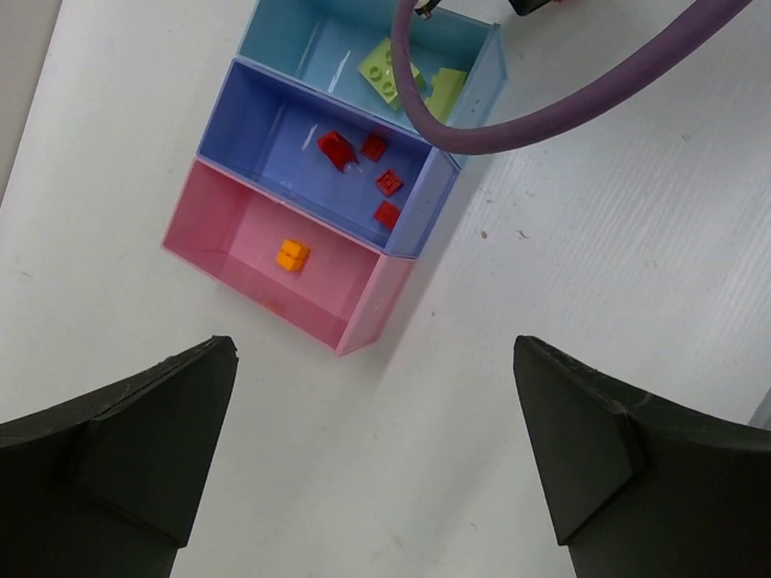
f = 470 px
the medium blue bin located at x=269, y=121 left or right of hand: left
measured fingertip distance to the yellow-green lego located at x=376, y=69 (centimetres): 26.8
the medium blue bin located at x=269, y=121 depth along approach from fingertips (centimetres): 27.3
